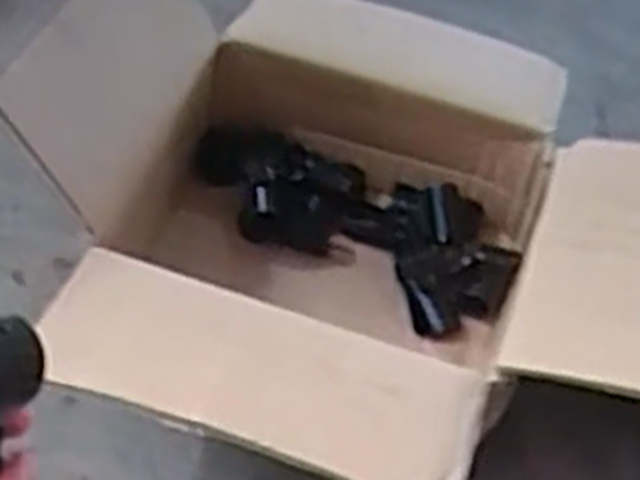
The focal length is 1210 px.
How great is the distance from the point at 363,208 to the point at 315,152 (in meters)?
0.082

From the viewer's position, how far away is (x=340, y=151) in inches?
44.70

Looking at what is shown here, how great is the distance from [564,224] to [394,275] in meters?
0.182

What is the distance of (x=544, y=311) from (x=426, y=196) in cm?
24.5

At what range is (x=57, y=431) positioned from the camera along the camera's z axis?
0.914m

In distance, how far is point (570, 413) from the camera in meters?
1.023

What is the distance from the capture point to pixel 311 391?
827 mm

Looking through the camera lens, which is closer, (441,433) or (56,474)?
(441,433)

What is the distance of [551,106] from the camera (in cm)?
114.9

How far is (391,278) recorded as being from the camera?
3.525 feet

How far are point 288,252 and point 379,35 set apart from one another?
0.235 meters

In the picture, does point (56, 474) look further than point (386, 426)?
Yes

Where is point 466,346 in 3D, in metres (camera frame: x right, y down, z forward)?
(0.121, 0.089, 1.031)

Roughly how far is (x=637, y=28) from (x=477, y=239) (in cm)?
45.9

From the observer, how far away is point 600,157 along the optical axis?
1.001 metres

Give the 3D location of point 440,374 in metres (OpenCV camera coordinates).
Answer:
(0.080, 0.090, 0.831)

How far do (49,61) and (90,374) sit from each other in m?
0.238

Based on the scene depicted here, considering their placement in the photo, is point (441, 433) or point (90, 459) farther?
point (90, 459)

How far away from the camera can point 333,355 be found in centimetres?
84.9

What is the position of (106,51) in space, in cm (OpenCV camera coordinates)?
(-16.6, -14.7, 92.7)

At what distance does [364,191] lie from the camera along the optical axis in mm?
1094
